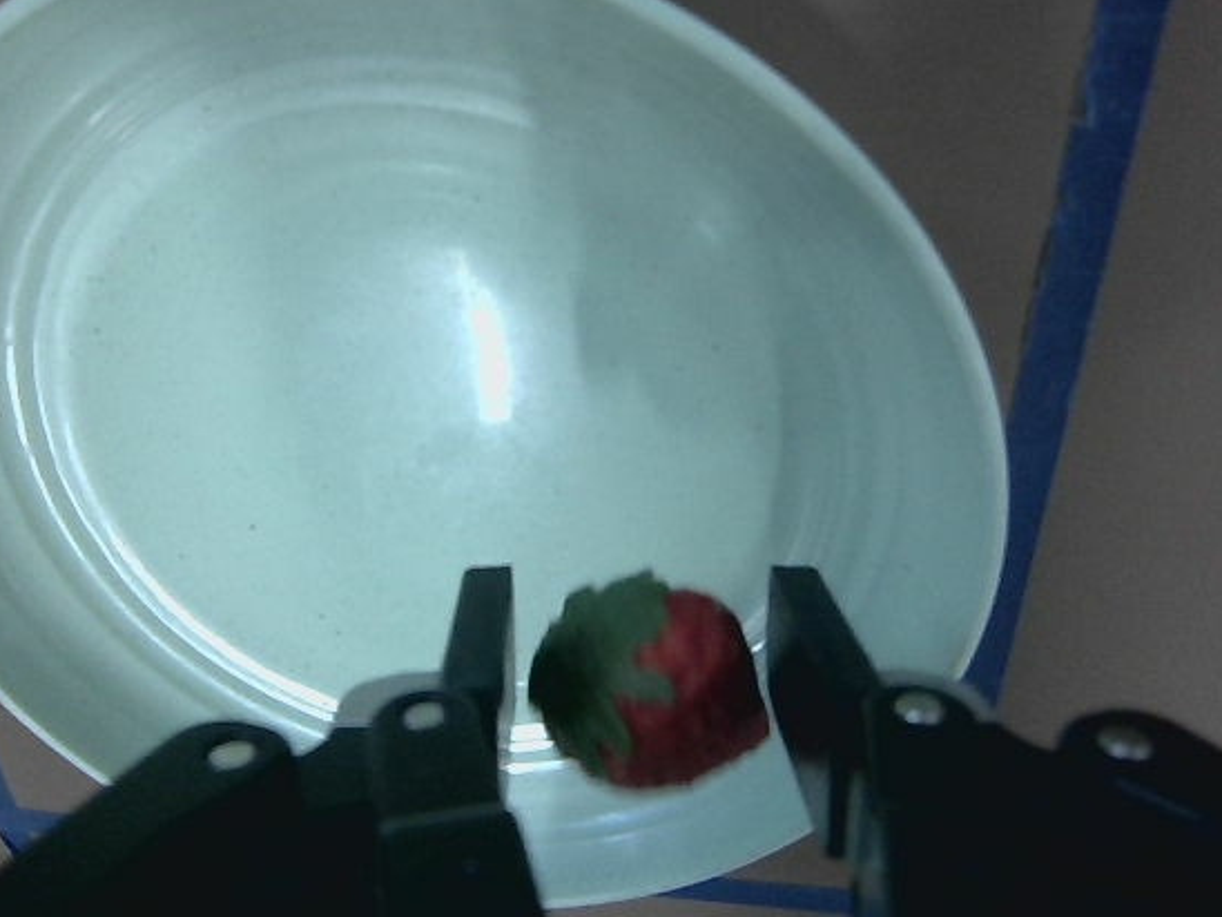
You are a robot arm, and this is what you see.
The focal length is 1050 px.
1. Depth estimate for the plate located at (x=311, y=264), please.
approximately 0.177 metres
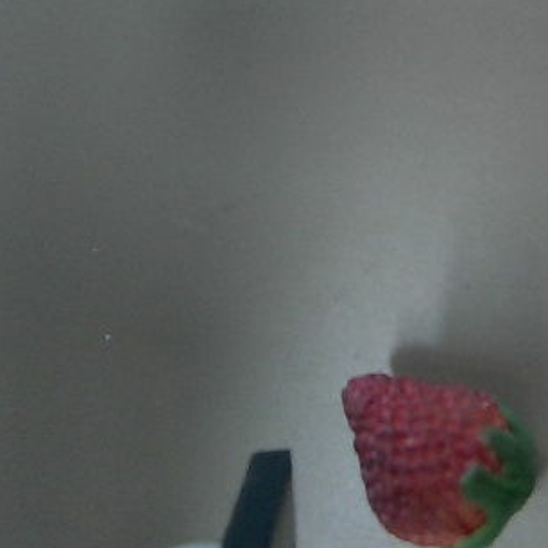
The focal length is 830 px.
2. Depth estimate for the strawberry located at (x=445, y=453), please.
approximately 0.149 metres
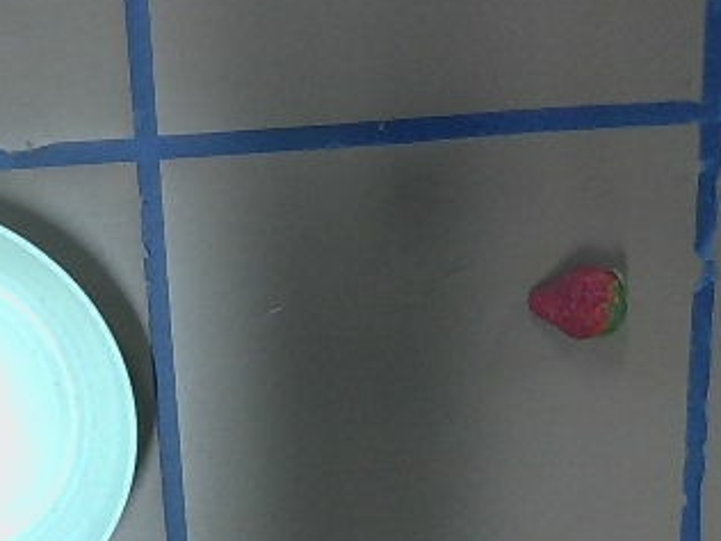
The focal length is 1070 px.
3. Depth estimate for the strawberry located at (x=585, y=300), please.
approximately 0.440 metres
